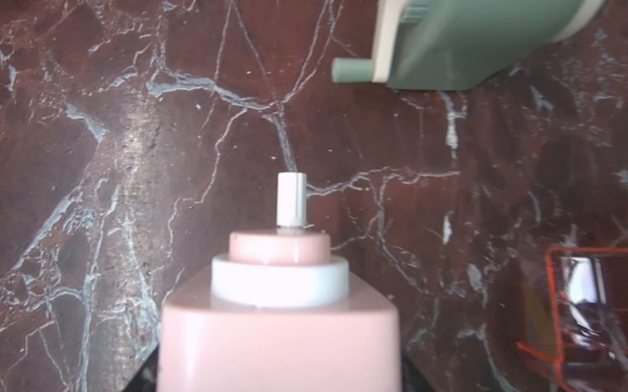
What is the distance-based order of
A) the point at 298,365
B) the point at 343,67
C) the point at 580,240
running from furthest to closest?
1. the point at 580,240
2. the point at 343,67
3. the point at 298,365

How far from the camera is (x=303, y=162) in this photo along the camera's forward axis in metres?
0.202

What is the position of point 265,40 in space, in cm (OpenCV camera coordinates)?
(-3.1, -9.0, 20.3)

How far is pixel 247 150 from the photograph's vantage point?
19.9cm

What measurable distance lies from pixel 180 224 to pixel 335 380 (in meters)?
0.148

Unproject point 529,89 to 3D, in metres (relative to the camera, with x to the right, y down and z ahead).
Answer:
(0.127, -0.060, 0.217)

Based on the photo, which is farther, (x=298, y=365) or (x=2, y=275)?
(x=2, y=275)

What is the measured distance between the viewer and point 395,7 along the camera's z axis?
0.150m

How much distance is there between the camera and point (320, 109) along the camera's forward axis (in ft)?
0.671

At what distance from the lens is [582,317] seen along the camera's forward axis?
0.695 ft

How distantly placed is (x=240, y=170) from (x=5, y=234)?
14.1 centimetres

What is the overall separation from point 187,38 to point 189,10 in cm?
1.8

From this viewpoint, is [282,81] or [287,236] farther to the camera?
[282,81]

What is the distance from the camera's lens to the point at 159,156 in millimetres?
193

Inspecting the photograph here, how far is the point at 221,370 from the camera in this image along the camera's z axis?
0.068 m

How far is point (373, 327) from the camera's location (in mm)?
72

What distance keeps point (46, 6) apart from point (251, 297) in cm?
23.7

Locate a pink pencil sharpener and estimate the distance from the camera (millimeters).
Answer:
(278, 365), 69 millimeters
